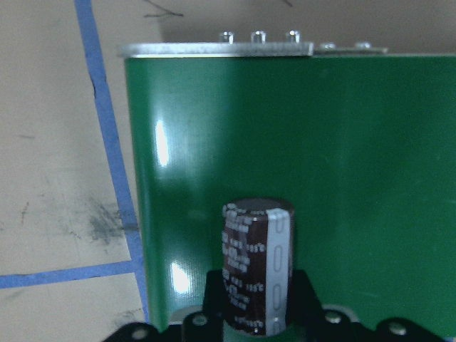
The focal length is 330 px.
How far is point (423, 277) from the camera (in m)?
0.17
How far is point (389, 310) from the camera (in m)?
0.17
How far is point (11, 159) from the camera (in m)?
0.22
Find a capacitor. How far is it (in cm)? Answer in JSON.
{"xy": [256, 267], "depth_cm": 13.2}
